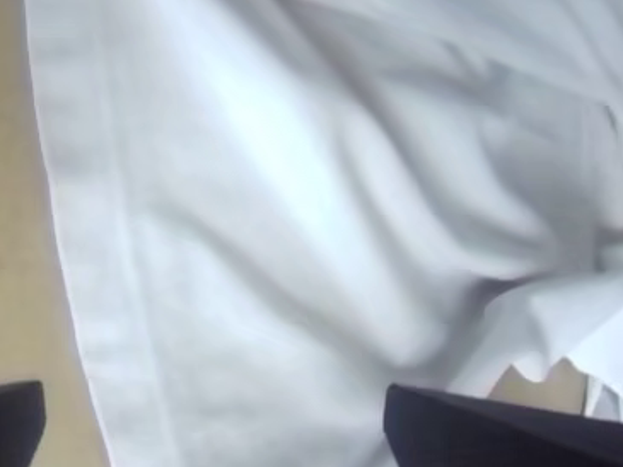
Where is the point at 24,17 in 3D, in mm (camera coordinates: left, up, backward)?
(89, 70, -162)

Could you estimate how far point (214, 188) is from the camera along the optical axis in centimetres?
20.3

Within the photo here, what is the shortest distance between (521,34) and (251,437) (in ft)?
0.937

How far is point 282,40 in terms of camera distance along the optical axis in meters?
0.228

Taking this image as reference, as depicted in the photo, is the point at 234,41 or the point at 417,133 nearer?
the point at 234,41

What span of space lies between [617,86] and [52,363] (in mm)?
436

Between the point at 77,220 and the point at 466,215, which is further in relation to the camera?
the point at 466,215

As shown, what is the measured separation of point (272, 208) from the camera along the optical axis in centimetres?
21.8

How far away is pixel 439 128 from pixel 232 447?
7.11 inches

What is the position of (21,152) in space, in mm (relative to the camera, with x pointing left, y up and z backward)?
(86, 25, -160)

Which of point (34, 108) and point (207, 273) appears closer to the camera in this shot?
point (34, 108)

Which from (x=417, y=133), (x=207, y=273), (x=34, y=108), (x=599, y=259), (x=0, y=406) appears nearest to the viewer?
(x=0, y=406)

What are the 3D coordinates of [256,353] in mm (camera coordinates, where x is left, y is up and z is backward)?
(19, -43, -210)

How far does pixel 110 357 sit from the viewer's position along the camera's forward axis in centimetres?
17.4

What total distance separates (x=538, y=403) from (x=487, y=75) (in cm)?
20.2

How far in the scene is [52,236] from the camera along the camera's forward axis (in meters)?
0.165

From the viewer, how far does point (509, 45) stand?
33.2 centimetres

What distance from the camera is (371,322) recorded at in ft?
0.815

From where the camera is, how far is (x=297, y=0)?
0.236 m

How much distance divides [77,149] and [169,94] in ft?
0.129

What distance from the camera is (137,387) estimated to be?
179 millimetres

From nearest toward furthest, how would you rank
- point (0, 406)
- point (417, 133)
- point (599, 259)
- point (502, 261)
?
point (0, 406), point (417, 133), point (502, 261), point (599, 259)

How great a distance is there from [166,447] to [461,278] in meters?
0.172
